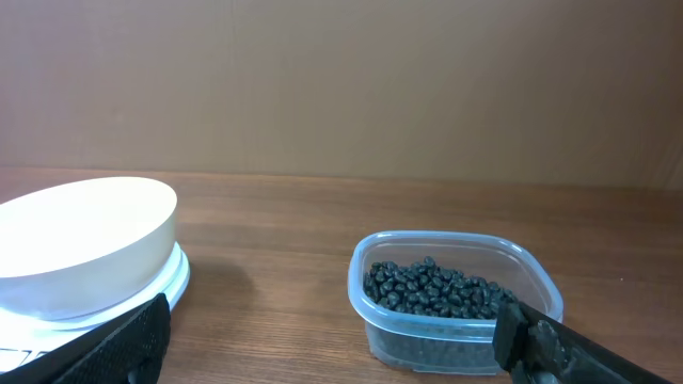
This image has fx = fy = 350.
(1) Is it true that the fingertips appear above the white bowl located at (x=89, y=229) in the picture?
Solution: No
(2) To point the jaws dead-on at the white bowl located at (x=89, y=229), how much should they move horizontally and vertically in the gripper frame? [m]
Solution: Left by 0.266 m; down by 0.117 m
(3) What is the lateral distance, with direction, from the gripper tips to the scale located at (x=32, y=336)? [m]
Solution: Left by 0.252 m
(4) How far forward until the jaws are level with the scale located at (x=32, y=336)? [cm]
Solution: About 13.3 cm
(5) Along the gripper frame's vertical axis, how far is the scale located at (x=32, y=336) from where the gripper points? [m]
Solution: Down by 0.155 m
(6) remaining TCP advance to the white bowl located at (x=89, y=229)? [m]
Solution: About 0.241 m
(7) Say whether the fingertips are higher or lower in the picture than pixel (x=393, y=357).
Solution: Higher
